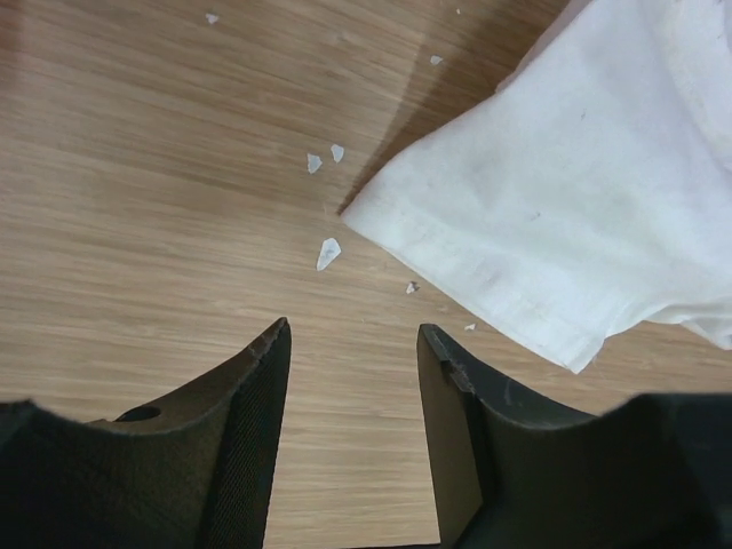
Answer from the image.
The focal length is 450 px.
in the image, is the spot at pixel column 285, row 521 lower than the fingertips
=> yes
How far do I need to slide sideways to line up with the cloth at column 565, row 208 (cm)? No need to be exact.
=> 9 right
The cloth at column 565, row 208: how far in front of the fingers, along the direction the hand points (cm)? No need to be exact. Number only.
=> 6
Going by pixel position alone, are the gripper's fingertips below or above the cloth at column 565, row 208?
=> below
